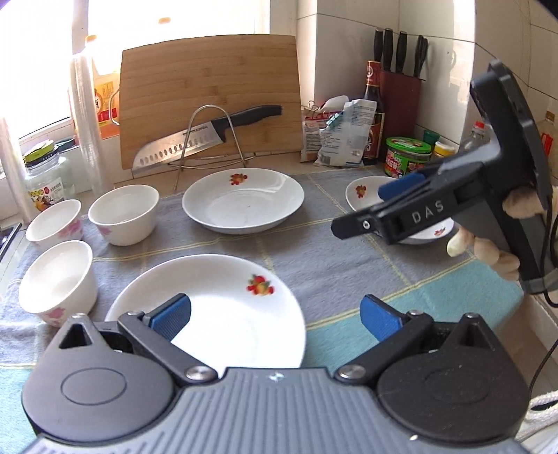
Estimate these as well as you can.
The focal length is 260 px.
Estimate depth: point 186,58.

0.392 metres

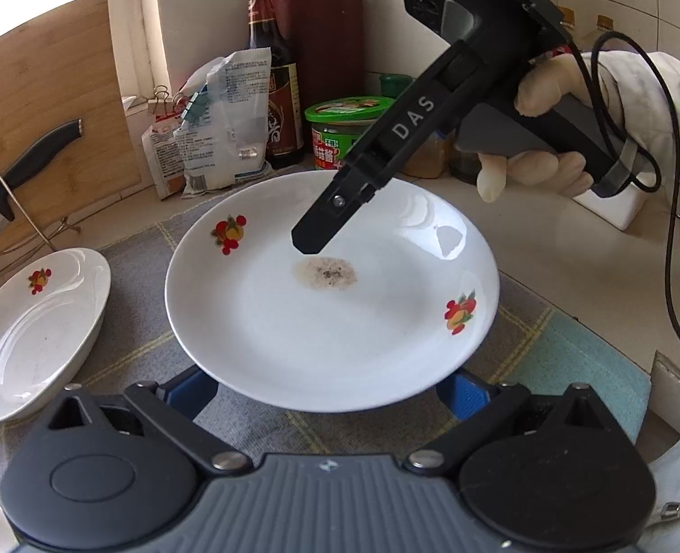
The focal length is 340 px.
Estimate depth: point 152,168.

0.335 metres

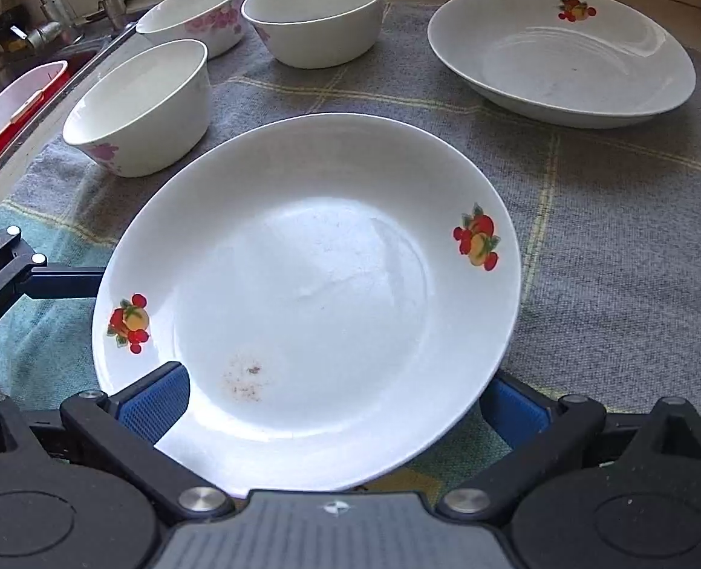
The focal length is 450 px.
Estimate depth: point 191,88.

0.236 metres

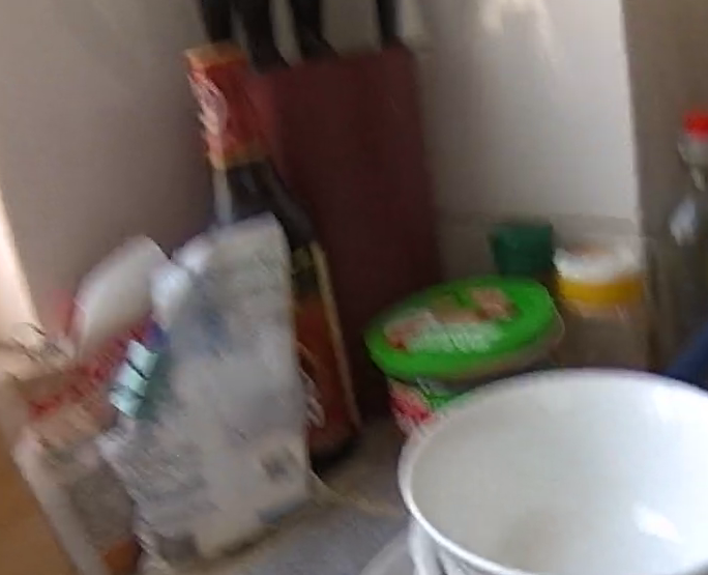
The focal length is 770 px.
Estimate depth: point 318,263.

0.420 metres

